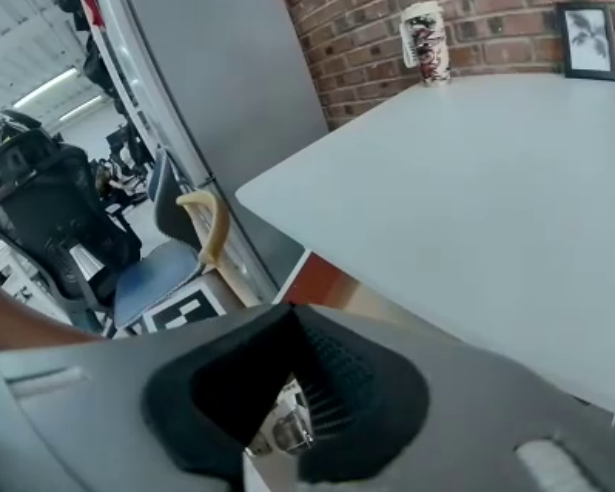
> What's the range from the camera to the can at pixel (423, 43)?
353 millimeters
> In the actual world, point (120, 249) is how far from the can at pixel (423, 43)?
1368 millimeters
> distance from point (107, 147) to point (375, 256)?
6135 millimeters
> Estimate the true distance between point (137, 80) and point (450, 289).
753 millimeters
